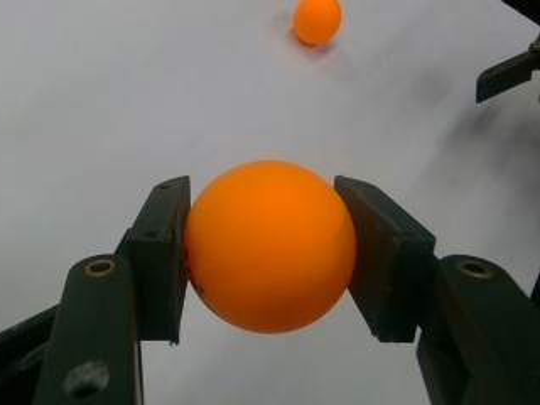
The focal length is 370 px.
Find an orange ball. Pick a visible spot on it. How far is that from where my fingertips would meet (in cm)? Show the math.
Where the fingertips would meet: at (257, 209), depth ≈ 11.2 cm
Orange ball: at (314, 34), depth ≈ 30.4 cm
Forward = object depth - fingertip depth = 30.4 - 11.2 = 19.2 cm
Right of the fingertips ≈ 6.5 cm
Down from the fingertips ≈ -14.2 cm
Distance = √(forward² + right² + down²) = √(19.2² + 6.5² + (-14.2)²) = 24.7 cm
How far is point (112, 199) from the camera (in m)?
0.232
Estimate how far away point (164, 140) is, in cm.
25.6
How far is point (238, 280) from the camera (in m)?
0.079
